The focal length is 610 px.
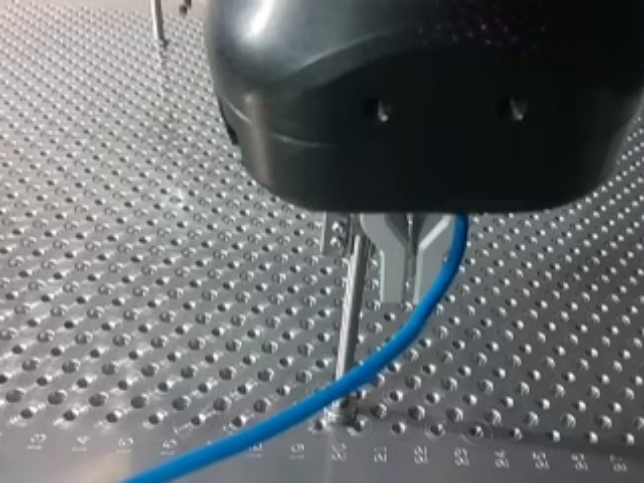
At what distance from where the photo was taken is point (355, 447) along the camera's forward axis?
0.294 meters

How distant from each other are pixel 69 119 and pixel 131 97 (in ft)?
0.213

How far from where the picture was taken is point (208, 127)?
1.785ft

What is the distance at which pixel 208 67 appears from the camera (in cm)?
64.6

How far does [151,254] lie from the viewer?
40.3 cm

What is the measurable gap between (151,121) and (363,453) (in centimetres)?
36.7

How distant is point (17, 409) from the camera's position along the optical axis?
0.304m

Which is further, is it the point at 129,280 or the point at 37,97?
the point at 37,97

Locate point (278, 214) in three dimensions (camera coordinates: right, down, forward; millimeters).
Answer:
(-31, -20, 447)

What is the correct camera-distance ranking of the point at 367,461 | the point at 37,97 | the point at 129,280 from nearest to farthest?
the point at 367,461, the point at 129,280, the point at 37,97

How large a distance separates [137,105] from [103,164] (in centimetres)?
10.3

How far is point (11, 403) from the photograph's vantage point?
12.06 inches

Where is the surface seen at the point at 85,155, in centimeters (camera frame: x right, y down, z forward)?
(-18.3, -6.6, 49.4)

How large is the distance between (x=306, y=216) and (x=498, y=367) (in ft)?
0.585

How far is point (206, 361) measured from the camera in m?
0.334

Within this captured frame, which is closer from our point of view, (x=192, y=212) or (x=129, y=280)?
(x=129, y=280)

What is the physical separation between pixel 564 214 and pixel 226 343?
0.285 meters

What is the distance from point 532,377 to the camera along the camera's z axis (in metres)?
0.340

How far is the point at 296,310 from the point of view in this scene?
370mm

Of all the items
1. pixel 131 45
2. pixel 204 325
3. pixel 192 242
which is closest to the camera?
pixel 204 325

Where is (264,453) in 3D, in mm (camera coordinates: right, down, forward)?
(-27, 101, 289)

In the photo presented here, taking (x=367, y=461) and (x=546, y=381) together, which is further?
(x=546, y=381)

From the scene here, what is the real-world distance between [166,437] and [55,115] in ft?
1.159
